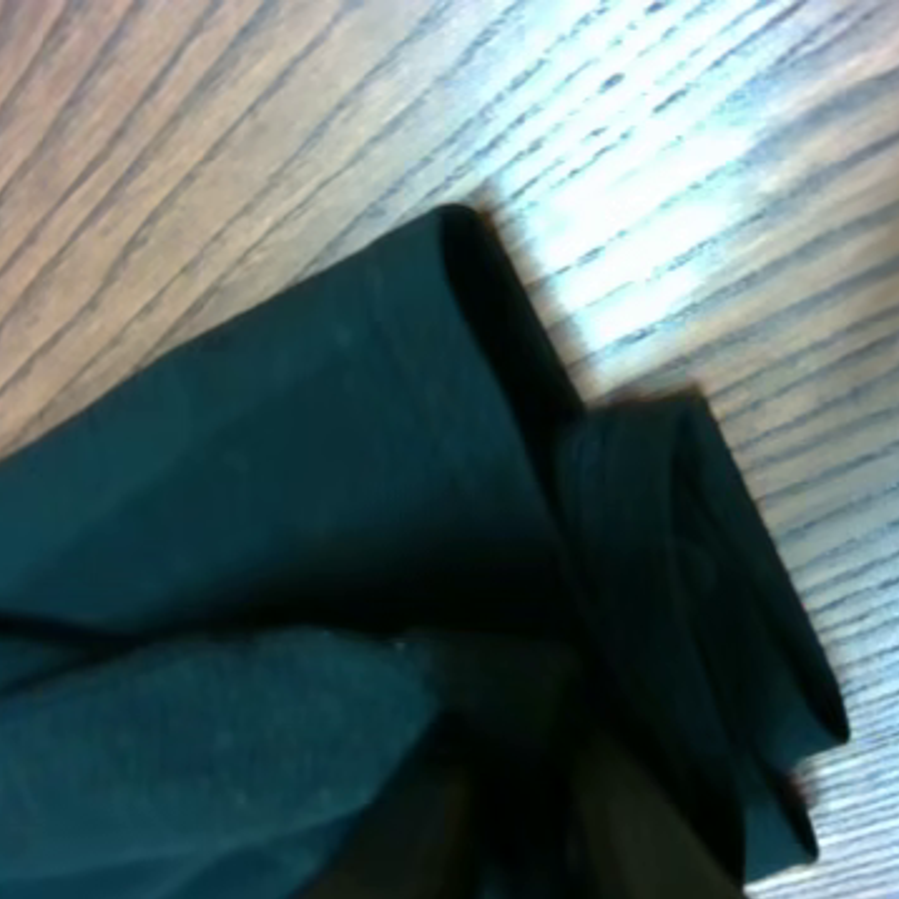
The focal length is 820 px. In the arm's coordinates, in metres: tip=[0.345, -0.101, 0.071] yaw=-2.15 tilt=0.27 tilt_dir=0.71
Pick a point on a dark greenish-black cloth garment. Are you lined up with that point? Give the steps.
Dark greenish-black cloth garment: at (433, 528)
Where the gripper would land: (612, 505)
Error right in the image ≈ -0.039 m
Error up in the image ≈ -0.012 m
Image right, in the arm's axes = (cos(yaw), sin(yaw)) = (cos(-2.15), sin(-2.15)) = (-0.547, -0.837)
Image up, in the arm's axes = (-sin(yaw), cos(yaw)) = (0.837, -0.547)
Move = error right × image right + error up × image up = -0.039 × (-0.547, -0.837) + (-0.012) × (0.837, -0.547) = (0.011, 0.039) m
New position = tip + move = (0.345, -0.101) + (0.011, 0.039) = (0.356, -0.062) m
Distance to move = √(0.011² + 0.039²) = 0.041 m
Lined up (within 0.02 m)? 0.041 ≥ 0.02, so no
